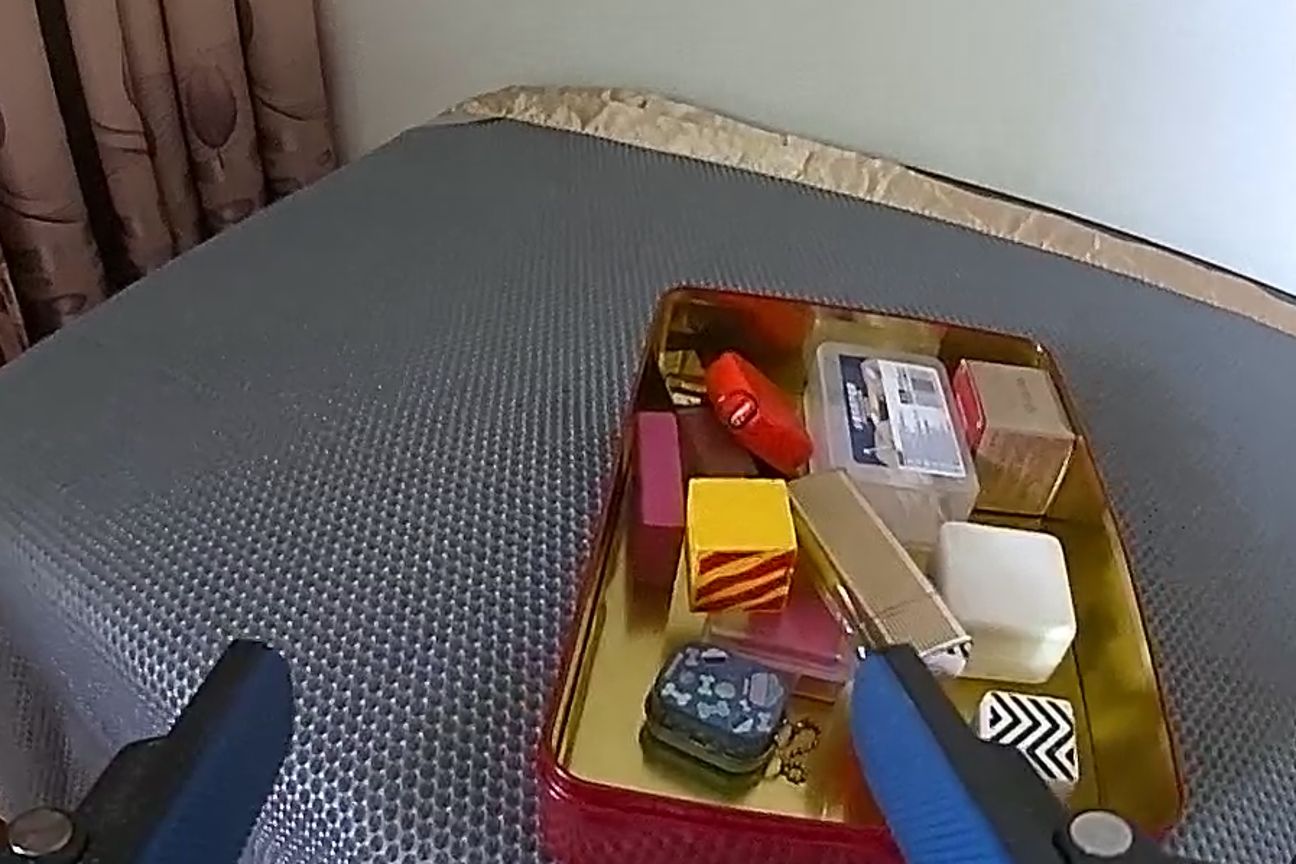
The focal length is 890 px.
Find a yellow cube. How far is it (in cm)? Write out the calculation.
Pixel: (733, 519)
Opposite edges: (740, 478), (740, 610)
Apparent span = 610 - 478 = 132 px
Actual span ~ 4.3 cm
Distance from the camera = focal length * actual span / apparent span = 890 * 4.3 / 132 = 29.0 cm
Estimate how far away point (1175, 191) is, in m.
0.555
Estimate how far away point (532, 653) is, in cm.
30.2
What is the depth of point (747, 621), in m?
0.280
